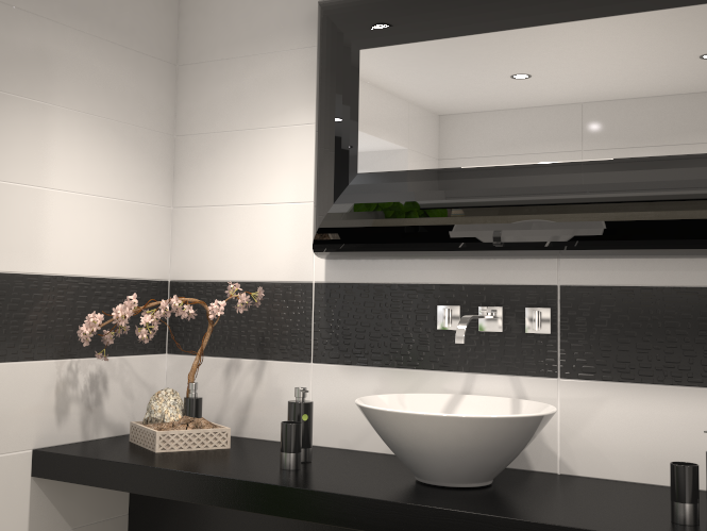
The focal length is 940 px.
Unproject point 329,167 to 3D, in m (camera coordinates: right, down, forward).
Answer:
(-0.08, -0.31, 3.01)

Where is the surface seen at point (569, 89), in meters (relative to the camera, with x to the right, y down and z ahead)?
(0.60, -0.49, 2.63)

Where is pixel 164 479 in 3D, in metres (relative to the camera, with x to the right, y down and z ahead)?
(-0.55, 0.62, 2.73)

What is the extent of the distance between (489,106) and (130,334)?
1.54 metres

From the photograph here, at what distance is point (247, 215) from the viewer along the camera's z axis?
344cm

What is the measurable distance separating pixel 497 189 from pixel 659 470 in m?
0.91

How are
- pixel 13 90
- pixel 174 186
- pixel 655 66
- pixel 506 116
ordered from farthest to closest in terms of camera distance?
pixel 174 186 > pixel 13 90 > pixel 506 116 > pixel 655 66

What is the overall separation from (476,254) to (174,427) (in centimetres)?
113

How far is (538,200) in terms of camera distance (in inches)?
106

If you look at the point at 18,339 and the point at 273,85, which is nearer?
the point at 18,339

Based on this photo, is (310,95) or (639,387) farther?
(310,95)

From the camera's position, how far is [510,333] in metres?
2.95

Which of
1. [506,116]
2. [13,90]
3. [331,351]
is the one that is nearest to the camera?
[506,116]

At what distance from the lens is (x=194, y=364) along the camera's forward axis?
3.22 meters

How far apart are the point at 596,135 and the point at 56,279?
1.76m

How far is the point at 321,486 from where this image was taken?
2.55m

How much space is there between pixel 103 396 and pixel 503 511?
1.56 metres

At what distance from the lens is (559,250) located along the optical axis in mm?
2774

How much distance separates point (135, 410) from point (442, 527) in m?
1.49

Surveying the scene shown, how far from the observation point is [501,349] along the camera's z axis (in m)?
2.97

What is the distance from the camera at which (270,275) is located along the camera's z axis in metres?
3.38

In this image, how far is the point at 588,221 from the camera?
2.64m

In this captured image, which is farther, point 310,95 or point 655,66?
point 310,95
